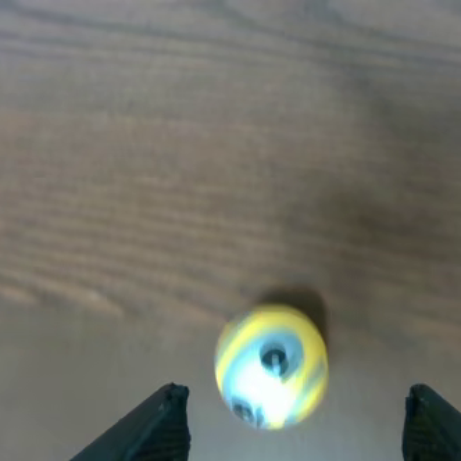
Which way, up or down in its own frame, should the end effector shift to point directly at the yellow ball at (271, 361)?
Shift down.
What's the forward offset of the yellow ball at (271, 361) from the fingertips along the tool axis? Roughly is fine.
About 10 centimetres along the axis.
